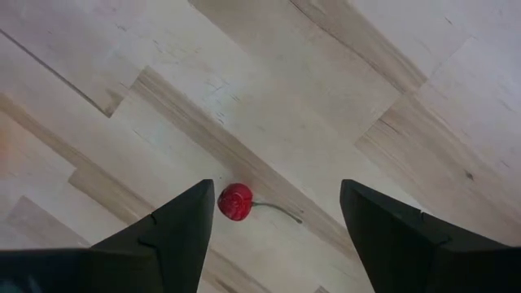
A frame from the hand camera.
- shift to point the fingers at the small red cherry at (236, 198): 25mm to the left, then 29mm down
